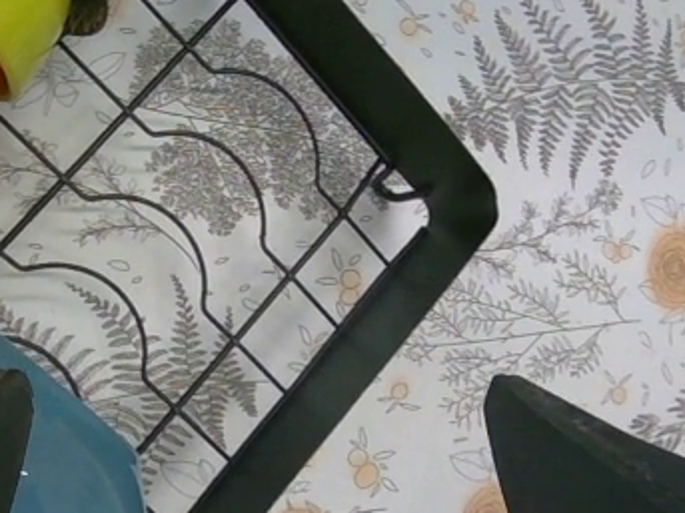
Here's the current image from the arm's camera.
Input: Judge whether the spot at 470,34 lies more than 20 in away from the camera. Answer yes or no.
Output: No.
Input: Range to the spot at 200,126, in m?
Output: 0.33 m.
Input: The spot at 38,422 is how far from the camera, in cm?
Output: 20 cm.
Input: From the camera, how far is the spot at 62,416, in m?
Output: 0.21 m.
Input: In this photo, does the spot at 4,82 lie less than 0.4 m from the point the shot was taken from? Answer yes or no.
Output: Yes.
